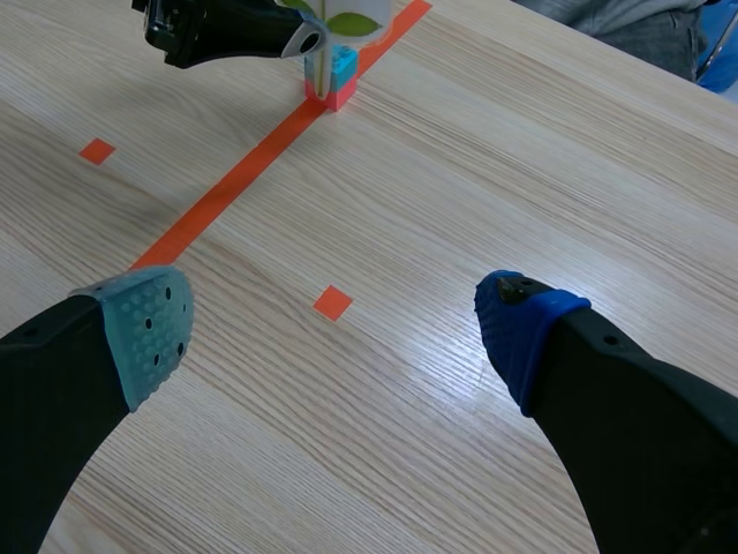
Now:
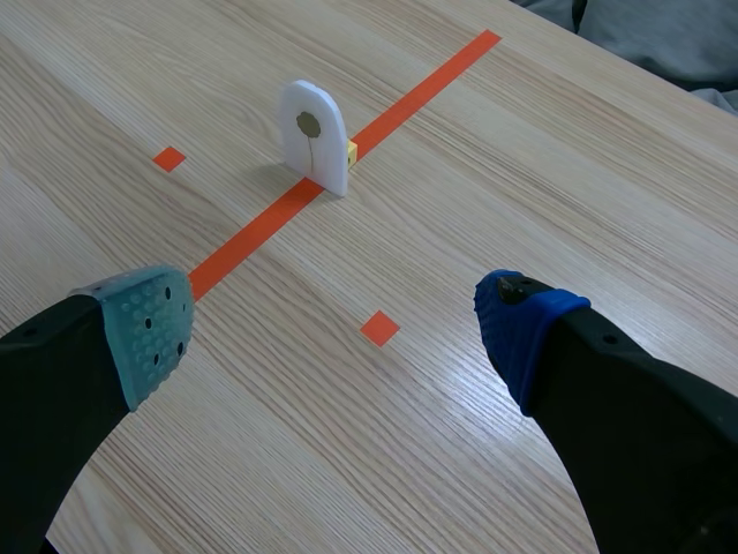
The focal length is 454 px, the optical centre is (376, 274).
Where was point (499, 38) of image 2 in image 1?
[430, 6]
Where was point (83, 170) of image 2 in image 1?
[2, 170]
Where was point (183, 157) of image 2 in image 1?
[112, 148]
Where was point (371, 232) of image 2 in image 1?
[316, 208]
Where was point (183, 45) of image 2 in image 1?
[101, 31]
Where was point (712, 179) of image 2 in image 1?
[643, 130]
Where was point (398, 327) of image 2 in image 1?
[351, 299]
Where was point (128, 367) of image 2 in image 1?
on the gripper
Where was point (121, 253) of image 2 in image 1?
[54, 253]
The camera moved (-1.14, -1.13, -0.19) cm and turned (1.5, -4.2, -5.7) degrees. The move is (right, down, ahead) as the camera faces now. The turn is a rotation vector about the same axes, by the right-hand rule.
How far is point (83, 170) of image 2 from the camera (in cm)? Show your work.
Match in image 1: (2, 170)
Lens distortion: too large to triangulate
Depth by eye ~ 34.9 cm
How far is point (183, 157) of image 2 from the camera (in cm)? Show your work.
Match in image 1: (112, 148)
Lens distortion: small
Corrected for the turn = (112, 148) rotated by (-1.5, 4.2, 5.7) degrees = (169, 142)
Shift in y = 142 - 157 = -15 px
Pixels from centre = 142 - 274 = -132 px
Depth = (focal length * move down - pixels from centre * move ahead) / shift = (454 * (-1.13) - (-132) * (-0.19)) / (-15) = (-513.02 - 25.08) / (-15) = -538.1 / (-15) = 35.9 cm
